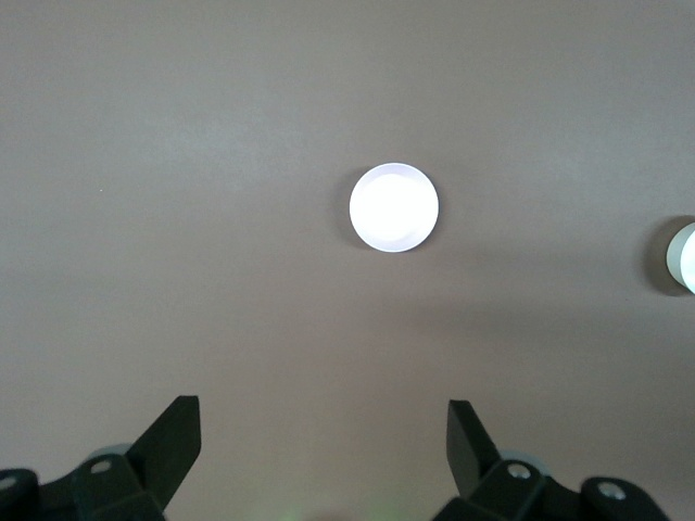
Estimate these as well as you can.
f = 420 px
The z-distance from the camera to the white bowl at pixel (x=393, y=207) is 609 millimetres.
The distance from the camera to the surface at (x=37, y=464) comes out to 696 millimetres.
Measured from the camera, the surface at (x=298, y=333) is 643 millimetres away.
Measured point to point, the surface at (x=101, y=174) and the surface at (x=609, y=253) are 753 millimetres apart.
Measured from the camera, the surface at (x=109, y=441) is 684 millimetres away.
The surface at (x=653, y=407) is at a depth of 632 millimetres.
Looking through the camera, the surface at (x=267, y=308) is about 639 millimetres away.
